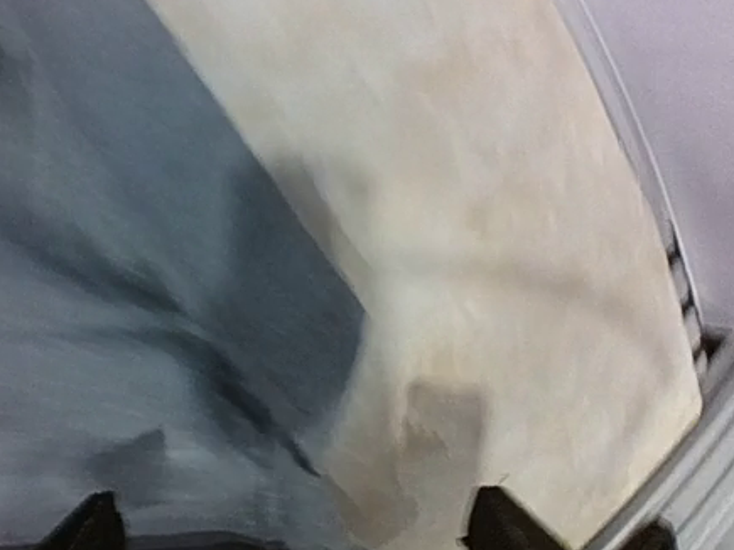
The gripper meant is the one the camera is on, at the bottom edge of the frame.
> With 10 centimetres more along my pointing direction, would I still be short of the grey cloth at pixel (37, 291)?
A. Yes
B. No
B. No
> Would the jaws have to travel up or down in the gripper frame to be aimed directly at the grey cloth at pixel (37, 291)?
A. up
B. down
A. up
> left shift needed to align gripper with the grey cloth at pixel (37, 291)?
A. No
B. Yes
B. Yes
